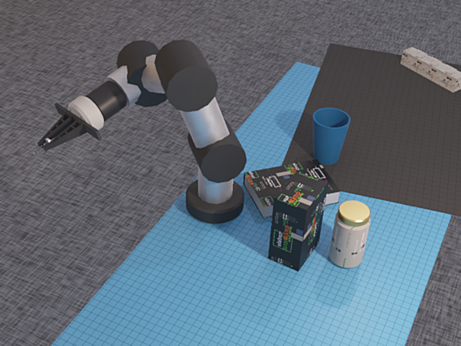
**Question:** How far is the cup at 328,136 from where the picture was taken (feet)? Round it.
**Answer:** Approximately 5 feet.

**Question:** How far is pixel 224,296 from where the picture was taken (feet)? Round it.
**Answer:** Approximately 4 feet.

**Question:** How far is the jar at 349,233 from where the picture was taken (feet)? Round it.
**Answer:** Approximately 4 feet.

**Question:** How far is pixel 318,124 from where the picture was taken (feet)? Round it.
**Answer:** Approximately 5 feet.

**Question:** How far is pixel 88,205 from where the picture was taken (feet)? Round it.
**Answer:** Approximately 8 feet.

